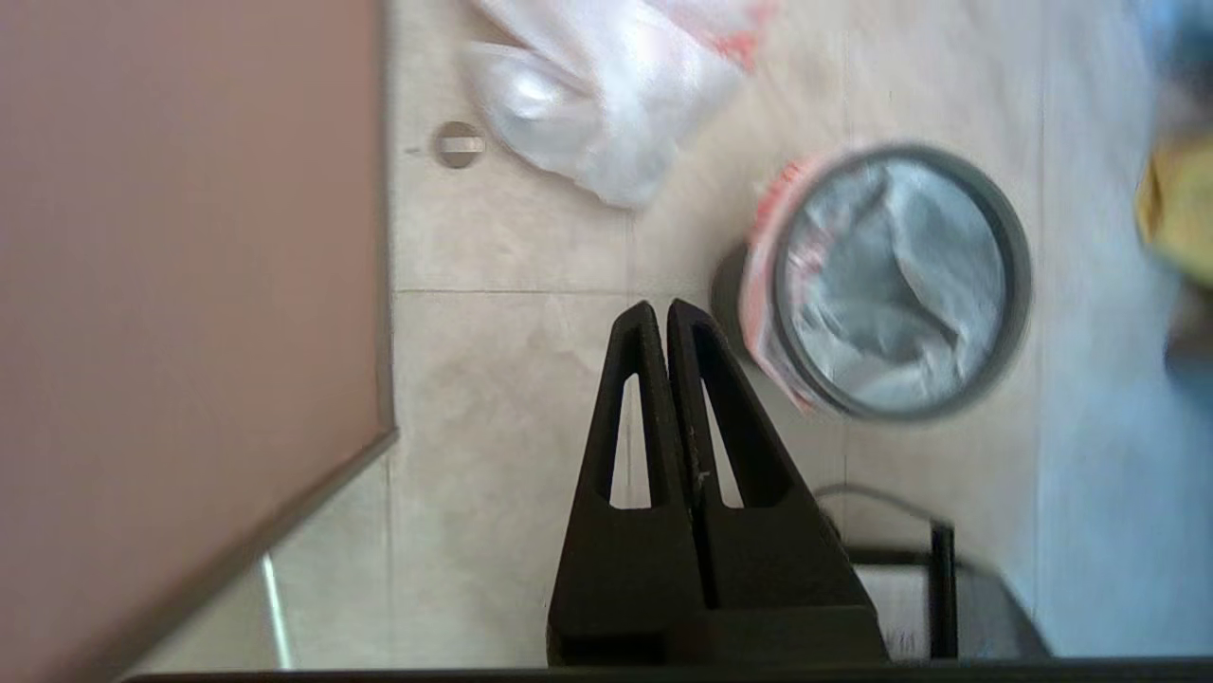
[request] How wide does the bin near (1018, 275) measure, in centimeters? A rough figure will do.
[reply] around 27 centimeters
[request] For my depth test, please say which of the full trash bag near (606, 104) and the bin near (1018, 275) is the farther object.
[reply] the full trash bag
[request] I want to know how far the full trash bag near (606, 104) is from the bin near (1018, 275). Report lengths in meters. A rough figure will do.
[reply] around 0.43 meters
